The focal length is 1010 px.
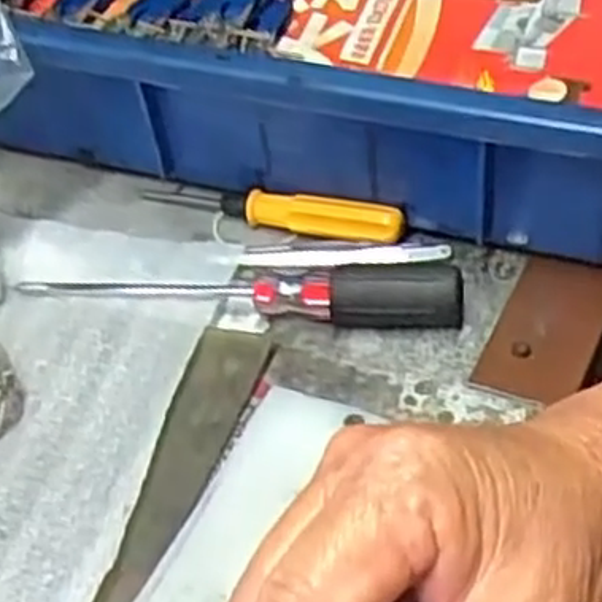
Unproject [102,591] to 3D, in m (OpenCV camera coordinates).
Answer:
(-0.062, 0.090, 0.308)

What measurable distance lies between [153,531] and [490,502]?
0.16 meters

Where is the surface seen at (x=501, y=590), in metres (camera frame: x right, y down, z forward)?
(0.040, 0.058, 0.197)

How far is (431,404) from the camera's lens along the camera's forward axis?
14.19 inches

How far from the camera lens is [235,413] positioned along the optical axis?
362 millimetres

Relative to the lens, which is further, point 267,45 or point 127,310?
point 267,45

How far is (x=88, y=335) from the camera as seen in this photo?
0.39 m

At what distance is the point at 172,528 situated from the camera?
32.8 centimetres

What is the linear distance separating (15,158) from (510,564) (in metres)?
0.37

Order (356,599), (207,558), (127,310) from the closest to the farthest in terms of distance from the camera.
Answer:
(356,599) < (207,558) < (127,310)

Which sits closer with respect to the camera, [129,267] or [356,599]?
[356,599]

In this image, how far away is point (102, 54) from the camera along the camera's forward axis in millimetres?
412

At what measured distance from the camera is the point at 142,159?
463 millimetres

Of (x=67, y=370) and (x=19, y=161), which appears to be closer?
(x=67, y=370)

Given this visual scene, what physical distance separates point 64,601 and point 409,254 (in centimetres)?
19.6

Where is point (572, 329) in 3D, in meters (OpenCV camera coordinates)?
(0.102, 0.011, 0.375)

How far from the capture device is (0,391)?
0.37m

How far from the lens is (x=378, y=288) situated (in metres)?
0.38

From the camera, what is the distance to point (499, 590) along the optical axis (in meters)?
0.20

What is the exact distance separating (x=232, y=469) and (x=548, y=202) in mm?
167

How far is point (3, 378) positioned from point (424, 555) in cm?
22.4

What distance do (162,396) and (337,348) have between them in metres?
0.07

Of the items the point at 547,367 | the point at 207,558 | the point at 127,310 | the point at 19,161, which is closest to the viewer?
the point at 207,558
